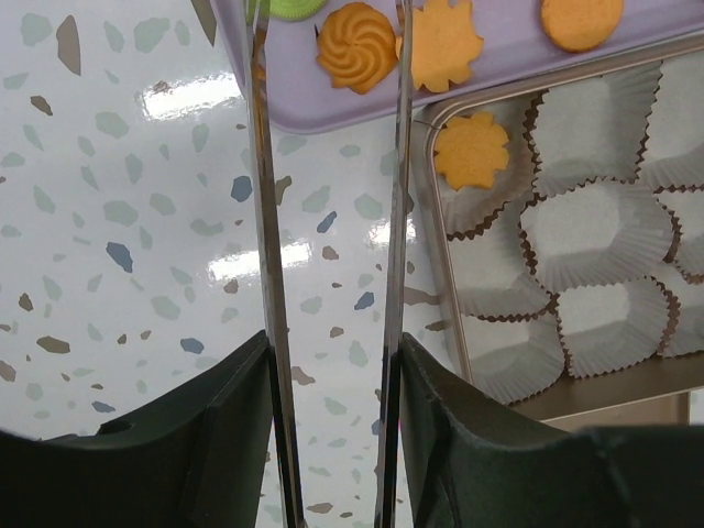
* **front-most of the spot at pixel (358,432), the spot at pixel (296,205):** the spot at pixel (296,205)
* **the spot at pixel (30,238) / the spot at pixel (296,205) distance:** 16.4 centimeters
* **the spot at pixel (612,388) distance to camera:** 25.8 centimeters
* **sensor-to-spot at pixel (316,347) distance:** 29.2 centimeters
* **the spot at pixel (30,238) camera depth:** 25.9 centimeters
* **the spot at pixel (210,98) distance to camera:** 23.3 centimeters
